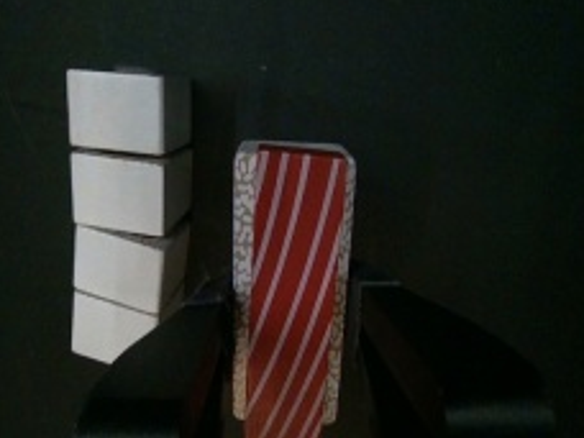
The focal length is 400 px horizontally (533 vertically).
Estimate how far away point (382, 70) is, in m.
0.153
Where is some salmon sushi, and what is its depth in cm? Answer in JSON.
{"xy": [295, 293], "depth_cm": 12.0}
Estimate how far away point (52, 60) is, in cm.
17.4
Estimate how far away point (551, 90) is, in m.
0.144
